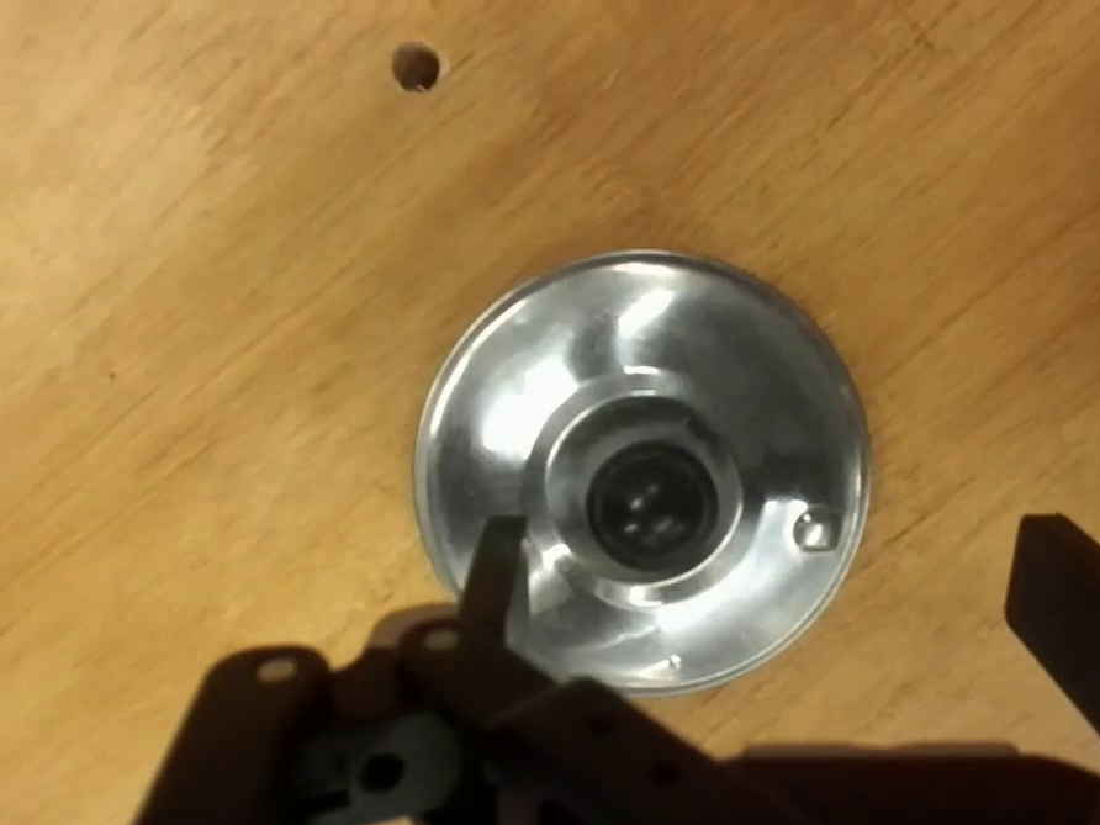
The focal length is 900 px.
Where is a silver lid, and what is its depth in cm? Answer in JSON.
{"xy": [643, 471], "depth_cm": 17.6}
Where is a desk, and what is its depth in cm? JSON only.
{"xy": [932, 370], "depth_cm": 19.3}
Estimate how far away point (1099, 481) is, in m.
0.20
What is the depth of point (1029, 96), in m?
0.18
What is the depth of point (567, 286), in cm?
18.2
